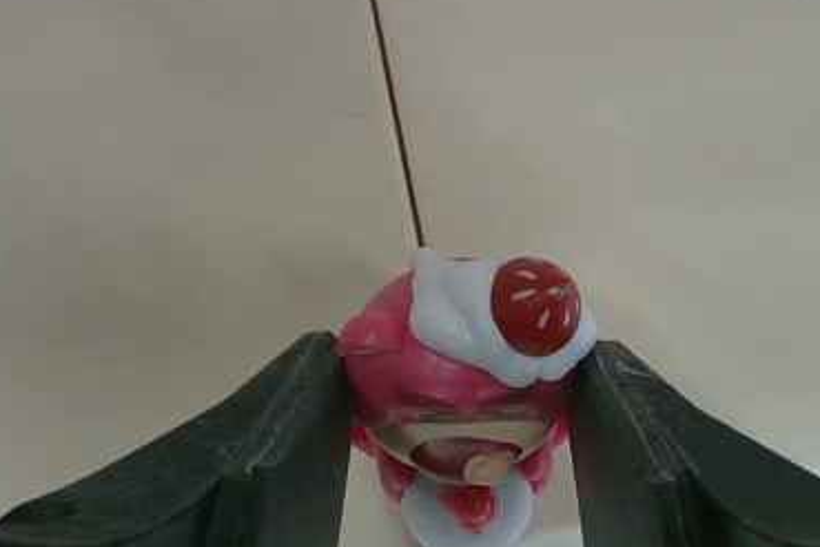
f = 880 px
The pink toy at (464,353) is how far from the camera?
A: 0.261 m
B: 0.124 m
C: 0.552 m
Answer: B
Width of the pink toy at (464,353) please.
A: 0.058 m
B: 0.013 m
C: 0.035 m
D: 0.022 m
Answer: C
